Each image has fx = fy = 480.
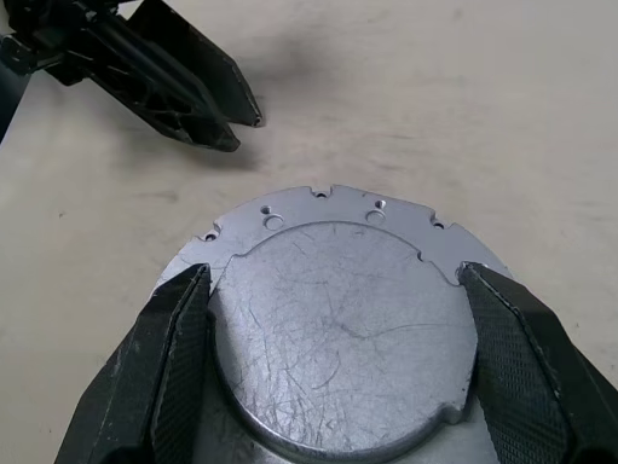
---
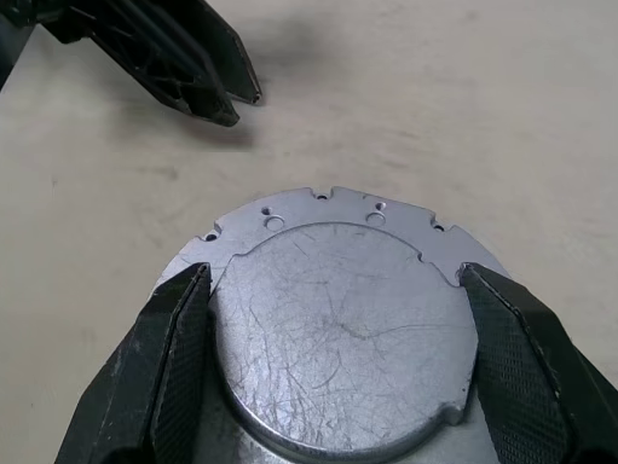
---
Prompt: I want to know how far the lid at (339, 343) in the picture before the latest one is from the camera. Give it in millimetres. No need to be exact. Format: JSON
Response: {"result_mm": 95}

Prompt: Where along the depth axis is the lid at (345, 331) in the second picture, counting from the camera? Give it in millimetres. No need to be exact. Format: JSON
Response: {"result_mm": 96}

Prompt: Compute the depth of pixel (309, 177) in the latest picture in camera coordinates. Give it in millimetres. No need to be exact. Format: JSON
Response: {"result_mm": 184}

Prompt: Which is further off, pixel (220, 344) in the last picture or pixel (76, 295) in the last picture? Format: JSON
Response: {"result": "pixel (76, 295) in the last picture"}

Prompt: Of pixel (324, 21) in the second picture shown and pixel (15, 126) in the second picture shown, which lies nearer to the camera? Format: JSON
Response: {"result": "pixel (15, 126) in the second picture shown"}

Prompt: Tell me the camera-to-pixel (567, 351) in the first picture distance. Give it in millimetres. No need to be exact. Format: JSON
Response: {"result_mm": 76}

